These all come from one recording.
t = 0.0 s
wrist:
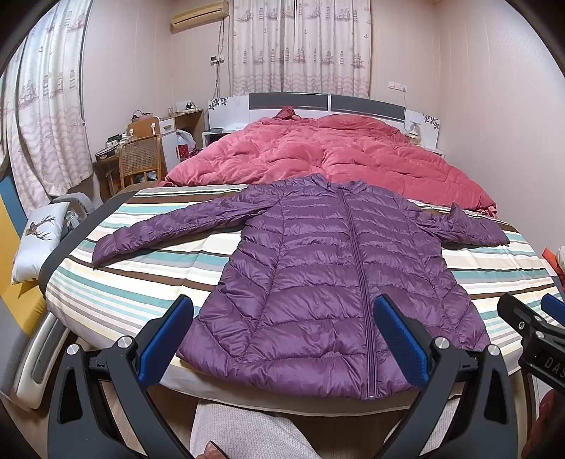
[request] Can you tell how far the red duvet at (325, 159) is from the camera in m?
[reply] The red duvet at (325, 159) sits about 0.975 m away.
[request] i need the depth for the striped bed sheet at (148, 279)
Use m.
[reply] 0.357 m from the camera.
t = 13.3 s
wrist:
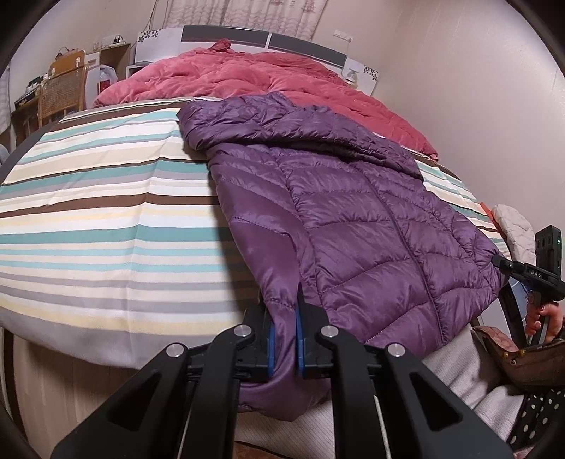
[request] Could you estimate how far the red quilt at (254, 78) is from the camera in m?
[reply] Estimated at 0.765 m.
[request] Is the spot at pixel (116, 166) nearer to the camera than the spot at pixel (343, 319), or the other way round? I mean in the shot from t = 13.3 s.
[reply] The spot at pixel (343, 319) is nearer.
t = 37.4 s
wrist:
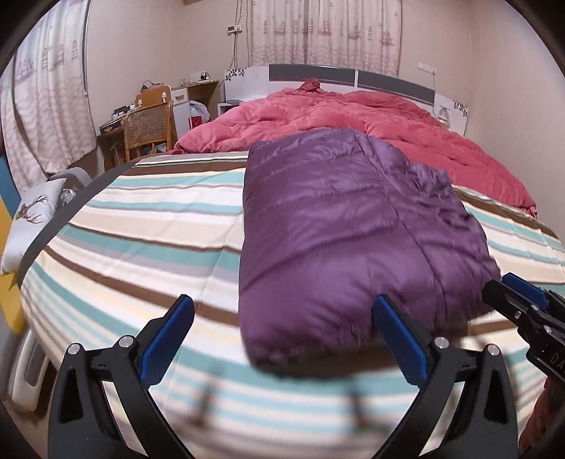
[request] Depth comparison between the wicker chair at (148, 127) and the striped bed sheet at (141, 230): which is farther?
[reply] It would be the wicker chair.
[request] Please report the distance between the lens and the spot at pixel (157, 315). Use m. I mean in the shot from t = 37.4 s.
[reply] I'd say 0.193 m.
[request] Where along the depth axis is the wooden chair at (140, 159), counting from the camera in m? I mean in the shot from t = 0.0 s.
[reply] Depth: 1.299 m.
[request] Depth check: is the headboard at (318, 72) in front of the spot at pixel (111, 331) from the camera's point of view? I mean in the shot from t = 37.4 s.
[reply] no
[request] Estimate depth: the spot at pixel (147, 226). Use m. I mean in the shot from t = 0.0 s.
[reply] The spot at pixel (147, 226) sits about 0.462 m away.
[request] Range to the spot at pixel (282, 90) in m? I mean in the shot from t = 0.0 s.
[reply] 2.169 m.
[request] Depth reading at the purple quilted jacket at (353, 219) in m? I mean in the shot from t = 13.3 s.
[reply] Somewhere near 0.250 m.
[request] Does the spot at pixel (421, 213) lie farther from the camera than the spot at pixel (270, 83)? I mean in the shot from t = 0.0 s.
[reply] no
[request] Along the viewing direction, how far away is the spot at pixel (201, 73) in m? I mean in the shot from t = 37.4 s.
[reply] 1.932 m.
